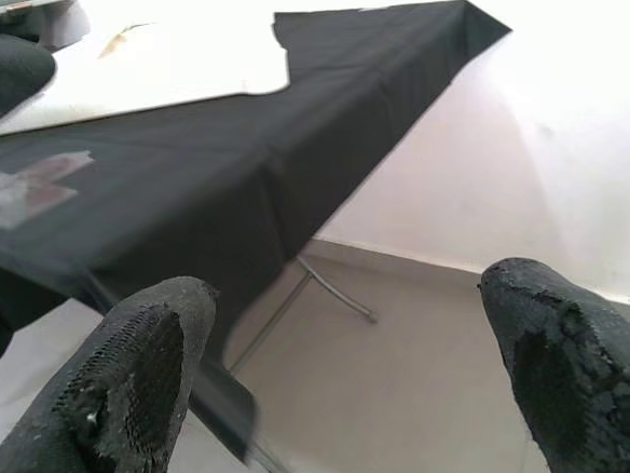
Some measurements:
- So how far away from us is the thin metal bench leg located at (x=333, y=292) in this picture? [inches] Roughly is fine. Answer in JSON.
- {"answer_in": 39}
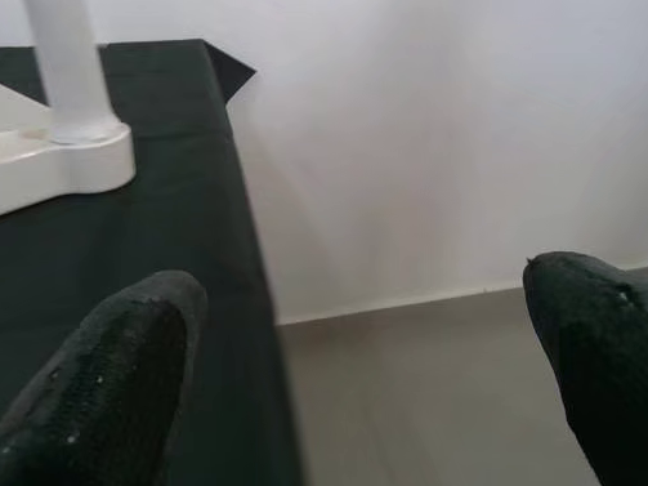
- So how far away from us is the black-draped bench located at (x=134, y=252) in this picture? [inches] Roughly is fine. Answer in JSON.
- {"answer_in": 12}
